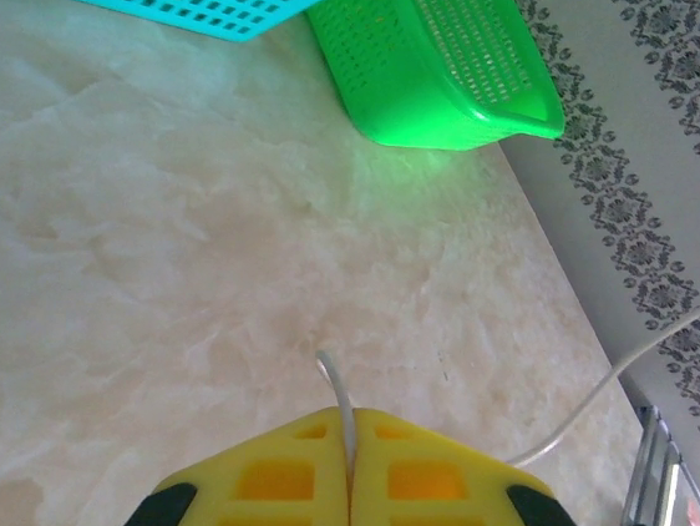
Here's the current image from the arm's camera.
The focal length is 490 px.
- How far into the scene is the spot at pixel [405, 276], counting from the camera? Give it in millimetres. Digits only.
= 360
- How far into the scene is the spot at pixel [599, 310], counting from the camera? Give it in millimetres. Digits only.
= 658
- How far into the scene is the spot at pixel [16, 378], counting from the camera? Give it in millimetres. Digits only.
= 172
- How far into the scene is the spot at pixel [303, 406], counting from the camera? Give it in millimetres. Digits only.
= 254
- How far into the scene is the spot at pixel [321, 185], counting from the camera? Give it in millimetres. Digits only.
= 333
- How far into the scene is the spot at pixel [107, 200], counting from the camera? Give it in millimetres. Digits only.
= 220
